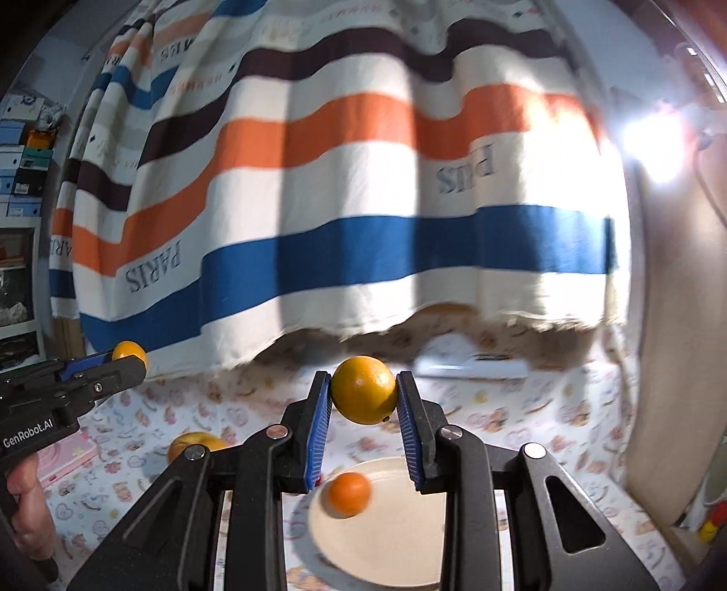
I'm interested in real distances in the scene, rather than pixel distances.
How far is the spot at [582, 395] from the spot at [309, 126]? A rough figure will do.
0.47 metres.
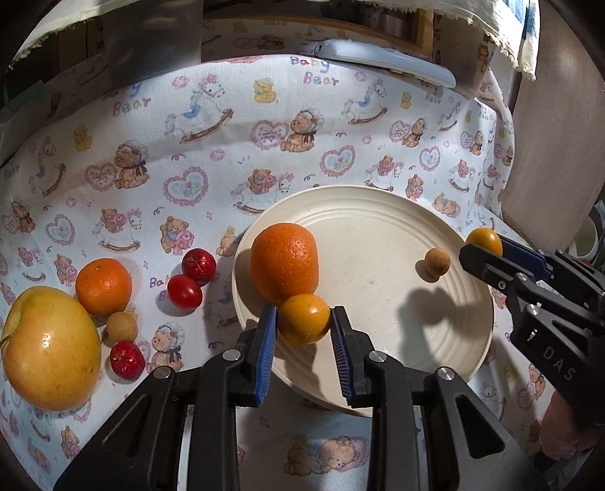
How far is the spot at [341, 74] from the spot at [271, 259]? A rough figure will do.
0.14 metres.
